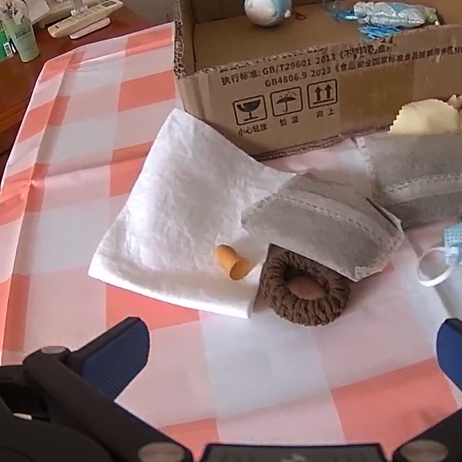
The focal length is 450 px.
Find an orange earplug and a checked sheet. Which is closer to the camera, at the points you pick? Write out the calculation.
Orange earplug: pixel (231, 262), depth ≈ 23.7 cm
Checked sheet: pixel (298, 390), depth ≈ 20.0 cm
Comparison: 20.0 < 23.7
Closer: checked sheet
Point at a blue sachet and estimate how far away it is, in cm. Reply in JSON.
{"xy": [389, 15], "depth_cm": 38.5}
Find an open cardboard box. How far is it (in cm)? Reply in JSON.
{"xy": [358, 77], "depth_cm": 27.9}
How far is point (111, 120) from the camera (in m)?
0.360
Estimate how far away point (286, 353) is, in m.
0.214
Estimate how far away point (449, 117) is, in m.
0.289
